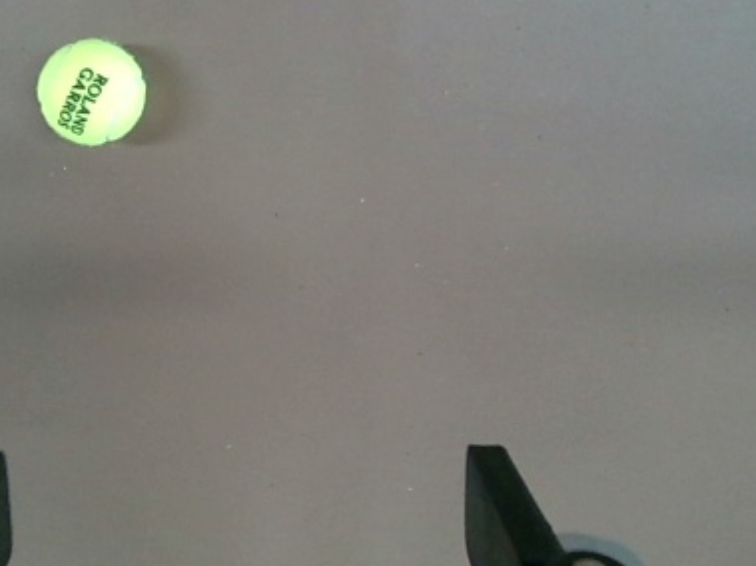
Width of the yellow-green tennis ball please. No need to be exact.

About 68 mm.

